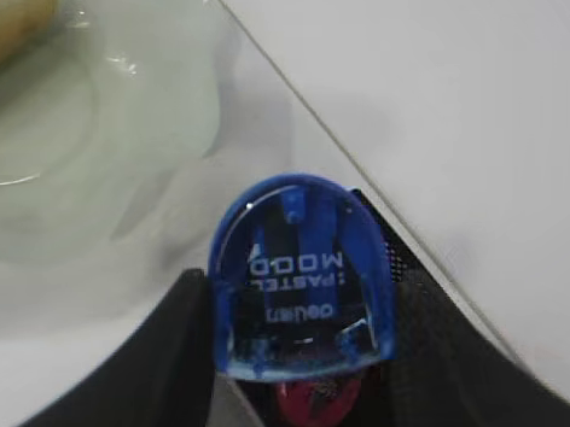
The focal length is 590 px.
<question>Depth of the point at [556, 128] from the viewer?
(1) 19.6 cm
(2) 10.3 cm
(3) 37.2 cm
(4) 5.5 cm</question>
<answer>(3)</answer>
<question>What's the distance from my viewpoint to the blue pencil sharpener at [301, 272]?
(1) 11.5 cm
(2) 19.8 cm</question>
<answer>(1)</answer>
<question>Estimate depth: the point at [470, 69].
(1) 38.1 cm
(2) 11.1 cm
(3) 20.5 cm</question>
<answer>(1)</answer>
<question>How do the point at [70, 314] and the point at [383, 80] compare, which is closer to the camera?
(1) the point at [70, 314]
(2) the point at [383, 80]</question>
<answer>(1)</answer>
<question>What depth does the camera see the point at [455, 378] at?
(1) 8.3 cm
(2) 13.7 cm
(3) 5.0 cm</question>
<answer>(1)</answer>
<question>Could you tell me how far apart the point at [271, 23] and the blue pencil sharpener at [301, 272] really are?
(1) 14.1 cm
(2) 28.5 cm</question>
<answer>(2)</answer>
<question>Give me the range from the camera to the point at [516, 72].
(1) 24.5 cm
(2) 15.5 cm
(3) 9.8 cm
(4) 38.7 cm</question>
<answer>(4)</answer>
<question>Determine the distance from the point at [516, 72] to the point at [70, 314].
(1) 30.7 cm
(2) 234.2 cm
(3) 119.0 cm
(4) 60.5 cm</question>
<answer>(1)</answer>
